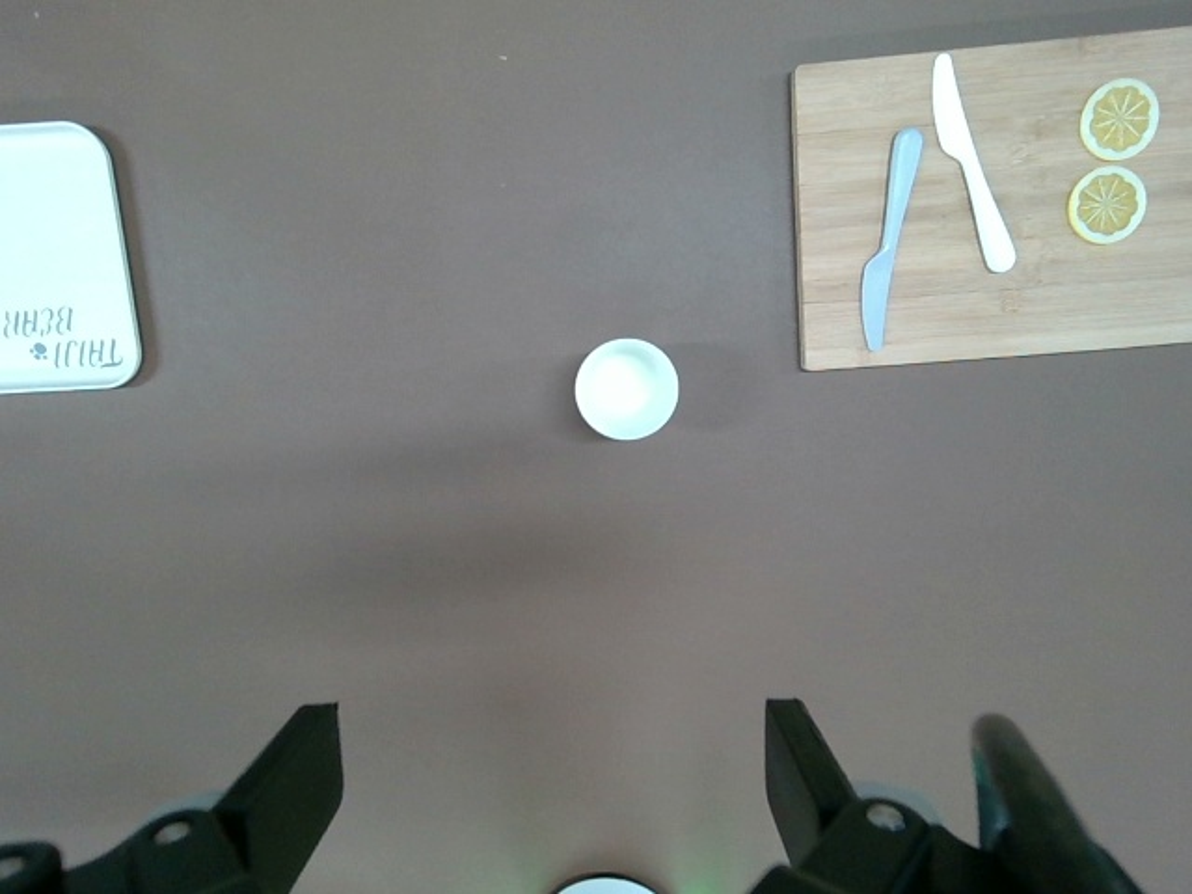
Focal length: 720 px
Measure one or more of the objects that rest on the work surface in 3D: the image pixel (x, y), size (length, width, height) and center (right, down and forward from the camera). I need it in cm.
- small white bowl: [626, 390], [7.7, 7.6, 5.8], [2.6, -4.8, 59.2] cm

